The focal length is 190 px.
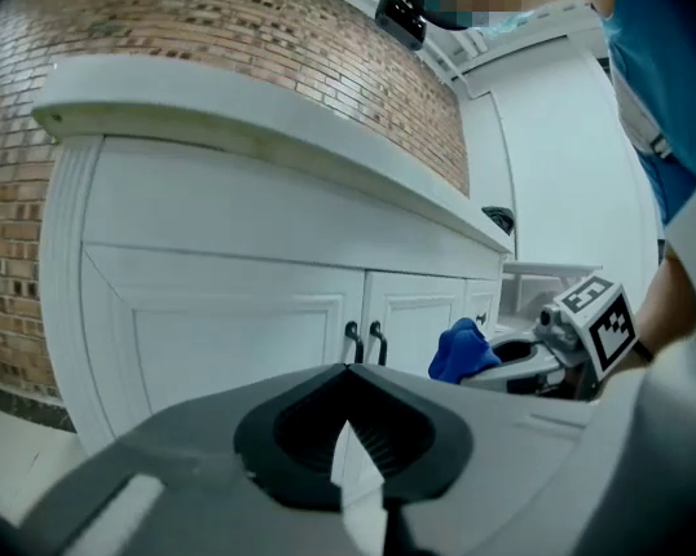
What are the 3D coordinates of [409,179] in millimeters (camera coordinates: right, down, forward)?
(69, -109, 198)

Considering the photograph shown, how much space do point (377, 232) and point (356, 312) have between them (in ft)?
0.328

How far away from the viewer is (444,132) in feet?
3.896

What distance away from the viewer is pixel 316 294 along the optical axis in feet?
0.655

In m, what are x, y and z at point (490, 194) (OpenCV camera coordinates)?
(1.150, -0.653, 1.299)

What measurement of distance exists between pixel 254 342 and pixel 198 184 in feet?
0.478

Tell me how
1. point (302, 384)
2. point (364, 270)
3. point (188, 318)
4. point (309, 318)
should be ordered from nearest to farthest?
1. point (302, 384)
2. point (188, 318)
3. point (309, 318)
4. point (364, 270)

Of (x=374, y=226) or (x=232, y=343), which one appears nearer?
(x=232, y=343)

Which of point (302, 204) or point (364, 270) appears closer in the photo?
point (302, 204)

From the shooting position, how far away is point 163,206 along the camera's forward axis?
0.110 meters

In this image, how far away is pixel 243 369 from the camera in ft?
0.537

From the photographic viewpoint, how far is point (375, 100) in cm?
79.4

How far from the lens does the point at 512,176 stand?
1137mm

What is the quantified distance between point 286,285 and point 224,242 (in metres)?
0.067

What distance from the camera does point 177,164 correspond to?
0.363ft

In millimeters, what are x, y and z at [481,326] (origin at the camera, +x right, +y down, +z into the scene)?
(379, 141, 494)

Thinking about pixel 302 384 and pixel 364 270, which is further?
pixel 364 270

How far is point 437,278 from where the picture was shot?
32.2 cm

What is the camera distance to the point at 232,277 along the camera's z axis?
0.150 metres

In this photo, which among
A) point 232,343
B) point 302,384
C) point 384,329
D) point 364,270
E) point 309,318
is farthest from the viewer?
point 384,329

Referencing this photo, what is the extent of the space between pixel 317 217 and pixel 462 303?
0.366m

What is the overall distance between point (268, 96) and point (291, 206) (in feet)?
0.309

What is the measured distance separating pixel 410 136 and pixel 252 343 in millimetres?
1266
